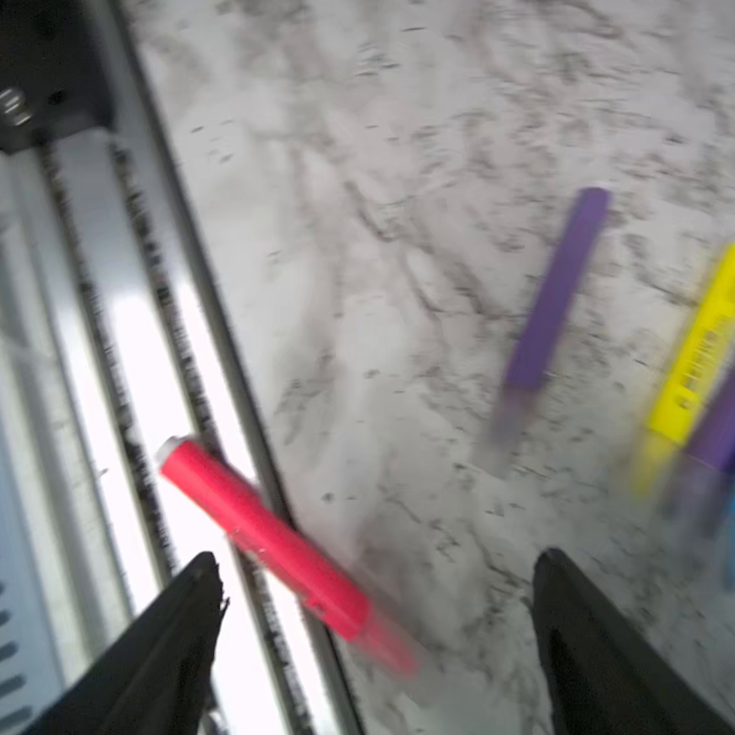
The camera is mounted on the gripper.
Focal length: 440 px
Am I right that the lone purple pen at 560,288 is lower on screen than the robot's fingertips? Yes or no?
No
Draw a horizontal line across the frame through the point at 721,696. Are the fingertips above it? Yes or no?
Yes
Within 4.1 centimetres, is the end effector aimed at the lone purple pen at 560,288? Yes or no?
No
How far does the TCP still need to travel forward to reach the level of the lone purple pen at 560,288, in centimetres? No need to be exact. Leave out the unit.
11
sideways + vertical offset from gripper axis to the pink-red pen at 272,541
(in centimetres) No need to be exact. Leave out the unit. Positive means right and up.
(-4, -5)
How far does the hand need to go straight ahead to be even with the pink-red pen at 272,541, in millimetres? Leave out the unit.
51
